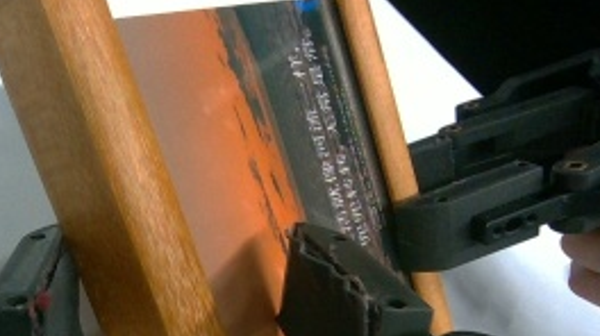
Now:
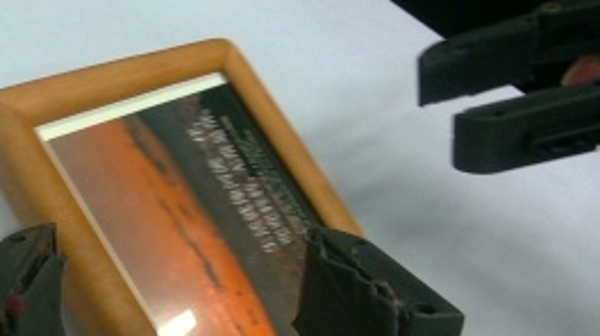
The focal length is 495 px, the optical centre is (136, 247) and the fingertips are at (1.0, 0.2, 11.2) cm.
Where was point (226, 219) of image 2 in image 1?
[315, 203]
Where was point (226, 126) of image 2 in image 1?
[324, 61]
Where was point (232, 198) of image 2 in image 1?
[324, 173]
